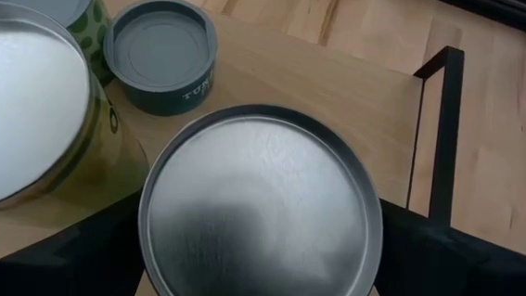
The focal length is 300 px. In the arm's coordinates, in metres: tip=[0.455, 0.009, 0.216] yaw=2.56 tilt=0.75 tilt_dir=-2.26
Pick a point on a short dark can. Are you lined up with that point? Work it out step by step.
Short dark can: pixel (161, 53)
Spot straight below the gripper: (258, 206)
Error right in the picture ≈ -0.048 m
Error up in the picture ≈ 0.101 m
Picture right, in the arm's axes = (cos(yaw), sin(yaw)) = (cos(2.56), sin(2.56)) = (-0.836, 0.549)
Picture up, in the arm's axes = (-sin(yaw), cos(yaw)) = (-0.549, -0.836)
Move = error right × picture right + error up × picture up = -0.048 × (-0.836, 0.549) + 0.101 × (-0.549, -0.836) = (-0.015, -0.111) m
New position = tip + move = (0.455, 0.009) + (-0.015, -0.111) = (0.440, -0.102) m
Length of the move = √((-0.015)² + (-0.111)²) = 0.112 m
Lined up (within 0.02 m)? 0.112 ≥ 0.02, so no
